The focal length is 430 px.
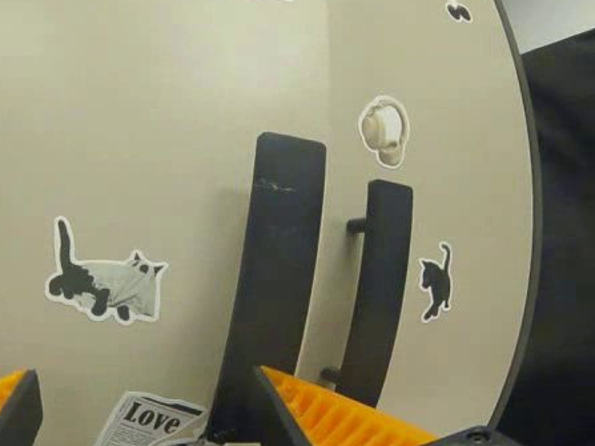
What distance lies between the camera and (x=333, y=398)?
0.135 m

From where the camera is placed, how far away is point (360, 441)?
0.106m

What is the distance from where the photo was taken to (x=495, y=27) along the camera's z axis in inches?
15.62

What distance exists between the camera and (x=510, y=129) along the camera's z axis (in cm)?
36.9

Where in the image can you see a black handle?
(282, 256)
